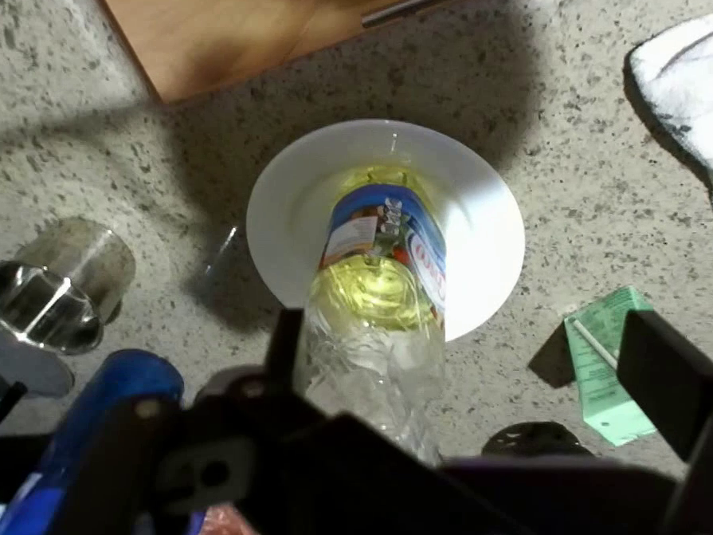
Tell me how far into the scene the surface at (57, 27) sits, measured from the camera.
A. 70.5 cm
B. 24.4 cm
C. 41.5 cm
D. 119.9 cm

C

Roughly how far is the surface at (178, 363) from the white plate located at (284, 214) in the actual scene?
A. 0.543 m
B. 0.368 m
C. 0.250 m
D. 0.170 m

C

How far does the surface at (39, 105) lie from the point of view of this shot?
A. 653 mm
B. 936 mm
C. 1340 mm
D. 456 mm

D

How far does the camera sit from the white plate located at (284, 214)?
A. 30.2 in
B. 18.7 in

B

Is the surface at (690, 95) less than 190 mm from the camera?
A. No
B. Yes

A

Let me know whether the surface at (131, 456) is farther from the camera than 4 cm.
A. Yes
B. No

A

